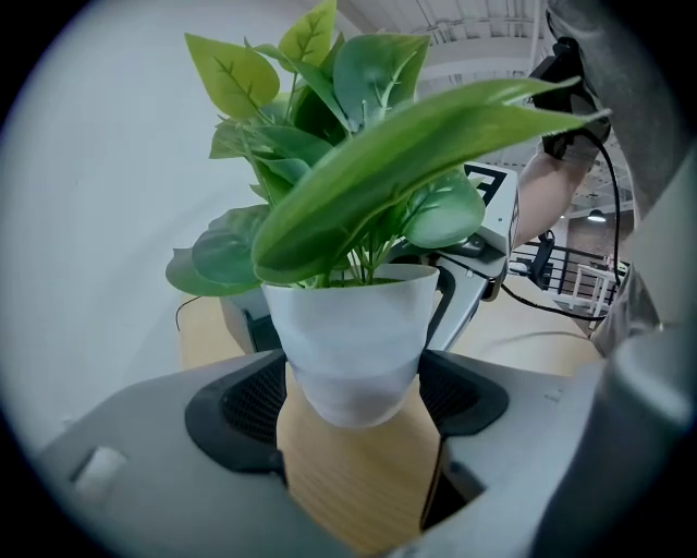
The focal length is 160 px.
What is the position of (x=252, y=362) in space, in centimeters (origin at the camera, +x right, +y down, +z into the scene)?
(-4.3, 3.7, 6.0)

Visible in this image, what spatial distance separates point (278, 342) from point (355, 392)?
145mm

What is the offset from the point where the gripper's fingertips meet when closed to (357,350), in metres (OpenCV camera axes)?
(-0.005, -0.026, -0.052)

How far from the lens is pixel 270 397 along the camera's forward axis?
0.062 meters

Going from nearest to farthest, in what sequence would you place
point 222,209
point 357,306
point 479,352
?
1. point 357,306
2. point 479,352
3. point 222,209

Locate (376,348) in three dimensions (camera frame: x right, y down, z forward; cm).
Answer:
(1.0, 2.7, 5.9)

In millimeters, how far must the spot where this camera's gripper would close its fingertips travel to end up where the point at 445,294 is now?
76

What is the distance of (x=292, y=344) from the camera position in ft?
0.217

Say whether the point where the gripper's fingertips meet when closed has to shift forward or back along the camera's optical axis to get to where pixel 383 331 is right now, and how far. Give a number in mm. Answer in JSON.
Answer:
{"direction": "back", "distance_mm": 53}

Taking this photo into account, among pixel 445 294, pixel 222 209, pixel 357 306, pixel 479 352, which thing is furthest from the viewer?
pixel 222 209

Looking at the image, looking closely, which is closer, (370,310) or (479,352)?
(370,310)

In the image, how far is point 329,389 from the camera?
2.65 inches

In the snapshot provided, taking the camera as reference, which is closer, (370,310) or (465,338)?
(370,310)

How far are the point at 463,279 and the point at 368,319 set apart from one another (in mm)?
104

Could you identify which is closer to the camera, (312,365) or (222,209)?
(312,365)

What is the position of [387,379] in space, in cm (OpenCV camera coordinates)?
(1.6, 4.7, 6.6)

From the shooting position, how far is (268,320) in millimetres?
163

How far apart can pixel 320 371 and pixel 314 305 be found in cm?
3.2

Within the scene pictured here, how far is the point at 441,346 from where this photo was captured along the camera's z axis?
0.097 m

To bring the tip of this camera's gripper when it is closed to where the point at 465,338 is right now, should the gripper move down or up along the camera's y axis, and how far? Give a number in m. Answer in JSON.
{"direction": "down", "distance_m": 0.048}

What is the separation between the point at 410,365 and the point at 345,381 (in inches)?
1.22

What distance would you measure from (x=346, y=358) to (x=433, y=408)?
0.181ft

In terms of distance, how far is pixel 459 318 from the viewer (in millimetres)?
101

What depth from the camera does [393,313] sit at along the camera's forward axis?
0.056 metres

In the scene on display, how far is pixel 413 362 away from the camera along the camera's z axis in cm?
7.1

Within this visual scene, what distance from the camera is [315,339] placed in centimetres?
5.9
